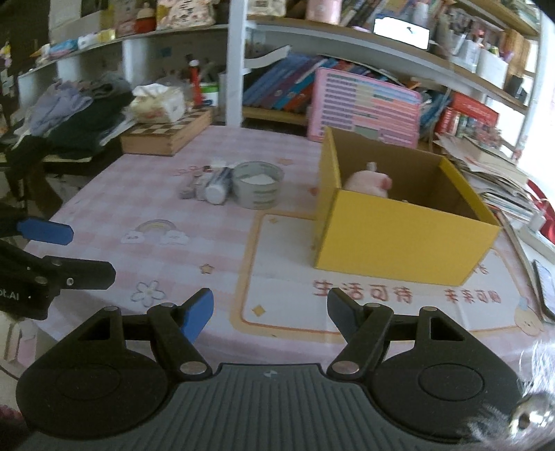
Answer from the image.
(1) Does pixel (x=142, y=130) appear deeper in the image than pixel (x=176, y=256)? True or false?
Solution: True.
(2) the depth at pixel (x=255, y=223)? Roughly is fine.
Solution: 38 centimeters.
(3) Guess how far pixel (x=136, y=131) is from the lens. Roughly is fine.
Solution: 53 centimeters.
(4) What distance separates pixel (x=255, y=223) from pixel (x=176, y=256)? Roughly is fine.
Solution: 13 centimeters.
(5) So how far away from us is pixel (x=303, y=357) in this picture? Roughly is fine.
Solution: 24 centimeters.
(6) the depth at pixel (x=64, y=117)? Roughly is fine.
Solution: 51 centimeters.
